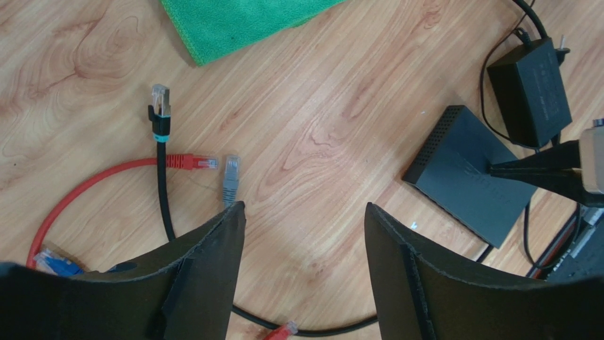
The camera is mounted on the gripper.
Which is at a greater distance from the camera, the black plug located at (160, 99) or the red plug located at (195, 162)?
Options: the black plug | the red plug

the red plug

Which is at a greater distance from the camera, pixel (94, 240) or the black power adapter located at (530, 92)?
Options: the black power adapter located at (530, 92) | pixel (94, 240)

the black power adapter located at (530, 92)

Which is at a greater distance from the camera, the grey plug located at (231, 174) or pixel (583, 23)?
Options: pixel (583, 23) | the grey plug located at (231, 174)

pixel (583, 23)

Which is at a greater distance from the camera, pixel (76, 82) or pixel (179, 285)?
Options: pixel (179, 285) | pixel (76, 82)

pixel (76, 82)

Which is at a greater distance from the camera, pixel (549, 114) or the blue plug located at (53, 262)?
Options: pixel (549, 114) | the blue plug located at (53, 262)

pixel (549, 114)

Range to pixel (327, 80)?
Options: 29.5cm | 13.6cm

29.5cm

